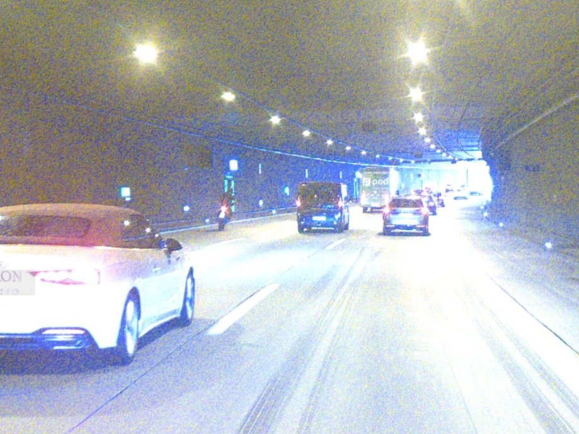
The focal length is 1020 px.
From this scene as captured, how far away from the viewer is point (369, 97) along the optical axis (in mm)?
39950

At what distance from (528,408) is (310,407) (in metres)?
1.58

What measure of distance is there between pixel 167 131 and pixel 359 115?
900 cm

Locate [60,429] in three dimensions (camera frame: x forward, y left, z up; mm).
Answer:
(7384, 1592, -1414)

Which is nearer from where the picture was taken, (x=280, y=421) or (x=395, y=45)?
(x=280, y=421)

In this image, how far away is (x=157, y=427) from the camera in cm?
682

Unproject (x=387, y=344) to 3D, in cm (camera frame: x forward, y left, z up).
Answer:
(1051, -101, -126)

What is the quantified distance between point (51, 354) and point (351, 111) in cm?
3862

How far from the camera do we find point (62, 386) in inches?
328

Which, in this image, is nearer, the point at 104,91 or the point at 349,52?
the point at 349,52

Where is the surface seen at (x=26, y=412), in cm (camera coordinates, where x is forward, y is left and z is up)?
(742, 183, -131)

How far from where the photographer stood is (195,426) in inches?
270

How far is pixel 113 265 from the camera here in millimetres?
8846

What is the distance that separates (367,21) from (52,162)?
46.6 feet

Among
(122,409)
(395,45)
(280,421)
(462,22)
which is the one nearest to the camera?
(280,421)

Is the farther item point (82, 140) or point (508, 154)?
point (508, 154)

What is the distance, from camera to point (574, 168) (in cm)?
2996

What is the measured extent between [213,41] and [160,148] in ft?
71.0

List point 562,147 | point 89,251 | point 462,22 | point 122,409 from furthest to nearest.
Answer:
point 562,147, point 462,22, point 89,251, point 122,409

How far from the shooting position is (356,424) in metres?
6.85

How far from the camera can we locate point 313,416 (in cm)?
711

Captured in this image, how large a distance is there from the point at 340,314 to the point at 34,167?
65.2ft

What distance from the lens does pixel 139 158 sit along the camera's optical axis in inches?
1675
